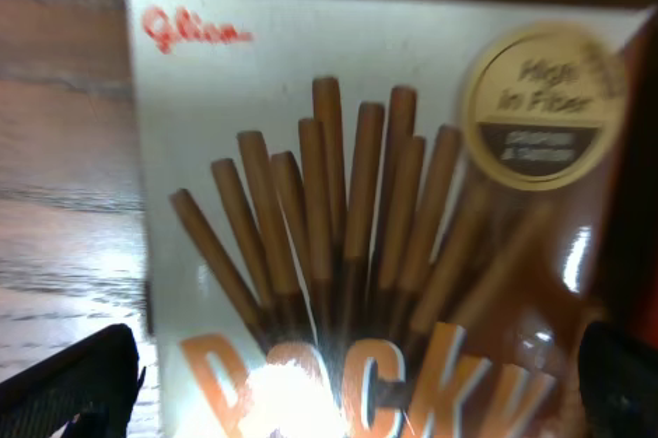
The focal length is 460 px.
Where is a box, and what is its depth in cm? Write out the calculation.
Pixel: (381, 132)
Edge pixels: (147, 214), (599, 229)
Span in pixels = √((599 − 147)² + (229 − 214)²) = 452 px
Real span ≈ 7.4 cm
Distance from the camera = focal length × real span ÷ span in pixels = 460 × 7.4 ÷ 452 = 7.5 cm
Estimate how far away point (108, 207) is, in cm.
9.5
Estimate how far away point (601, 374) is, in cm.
8.4
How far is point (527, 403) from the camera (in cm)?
8.2
